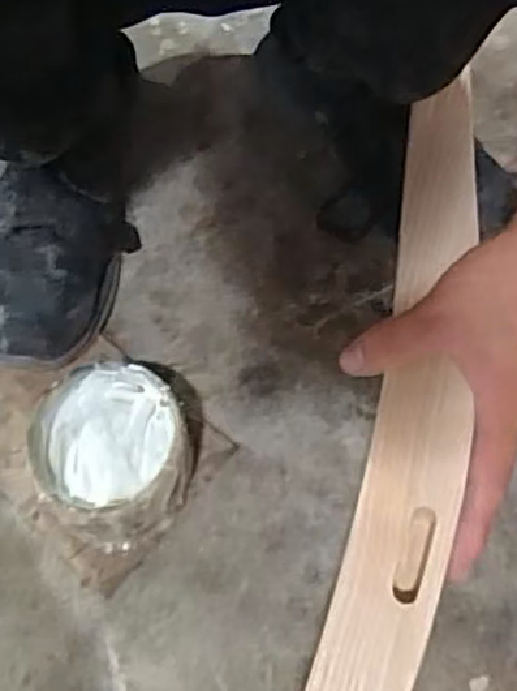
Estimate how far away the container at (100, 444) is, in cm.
42.6
